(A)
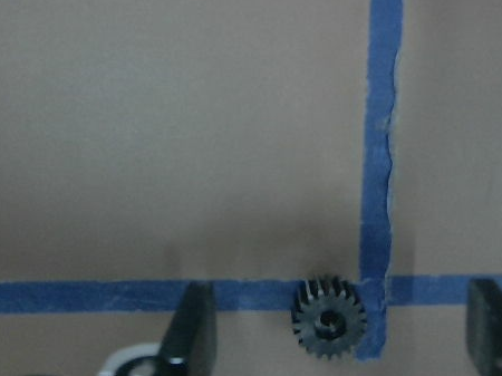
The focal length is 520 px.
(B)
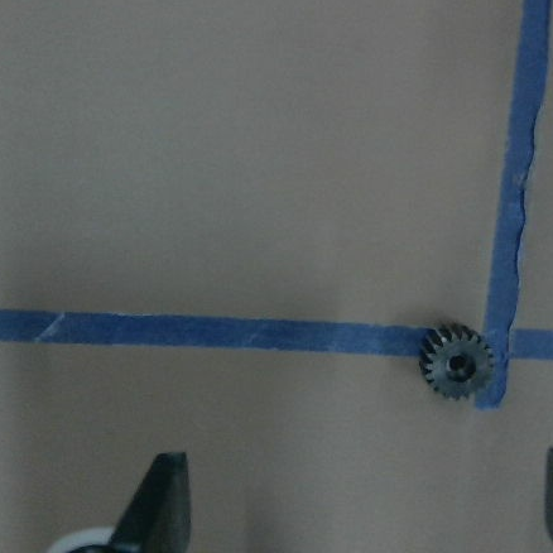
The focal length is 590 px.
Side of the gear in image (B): right.
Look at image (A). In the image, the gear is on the right.
